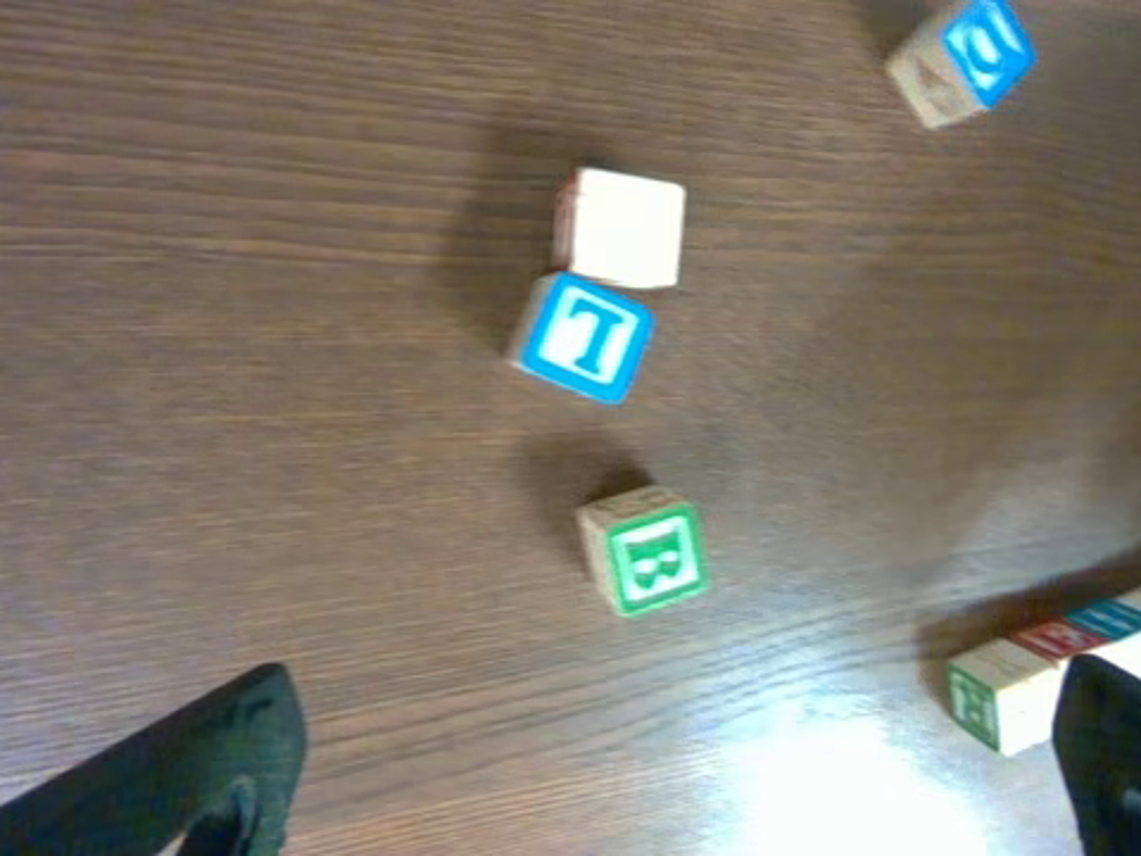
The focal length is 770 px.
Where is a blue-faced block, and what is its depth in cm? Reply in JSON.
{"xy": [583, 331], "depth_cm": 22.3}
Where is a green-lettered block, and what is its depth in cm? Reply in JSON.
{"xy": [643, 531], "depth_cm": 23.8}
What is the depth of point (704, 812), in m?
0.293
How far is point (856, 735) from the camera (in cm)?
31.4
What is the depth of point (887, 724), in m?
0.319
